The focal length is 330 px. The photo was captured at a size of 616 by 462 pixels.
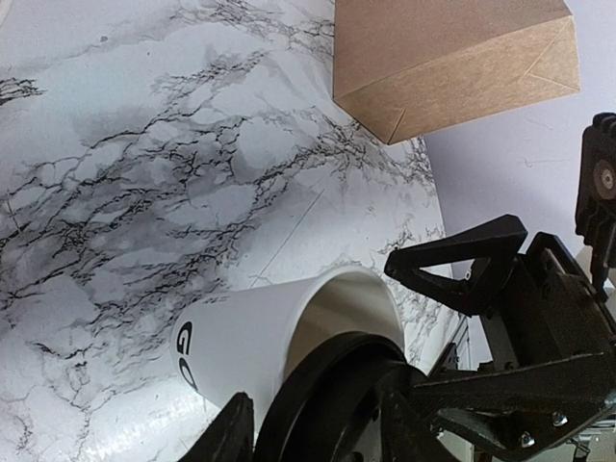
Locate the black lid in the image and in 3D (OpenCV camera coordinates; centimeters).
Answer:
[332,386], at (0.6, 4.5, 9.2)

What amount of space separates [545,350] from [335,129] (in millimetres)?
281

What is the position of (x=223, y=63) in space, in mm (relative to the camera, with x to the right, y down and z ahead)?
(-71, -138, 225)

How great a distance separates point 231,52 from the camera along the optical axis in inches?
9.15

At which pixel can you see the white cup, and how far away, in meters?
[245,332], 0.118 meters

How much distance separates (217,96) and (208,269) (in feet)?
0.41

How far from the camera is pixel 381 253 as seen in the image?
1.207ft

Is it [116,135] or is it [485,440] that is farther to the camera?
[116,135]

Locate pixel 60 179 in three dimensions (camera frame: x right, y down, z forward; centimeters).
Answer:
(-13.3, -3.0, 13.3)

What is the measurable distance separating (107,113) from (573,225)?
670 mm

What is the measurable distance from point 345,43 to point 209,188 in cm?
26.4

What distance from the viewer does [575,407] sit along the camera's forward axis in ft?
0.25

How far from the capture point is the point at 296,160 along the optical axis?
10.92 inches

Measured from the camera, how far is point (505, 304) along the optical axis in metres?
0.17

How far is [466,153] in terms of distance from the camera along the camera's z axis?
0.56 m

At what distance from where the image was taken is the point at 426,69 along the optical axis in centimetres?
26.9

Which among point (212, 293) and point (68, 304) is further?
point (212, 293)

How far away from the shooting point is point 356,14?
0.34 m
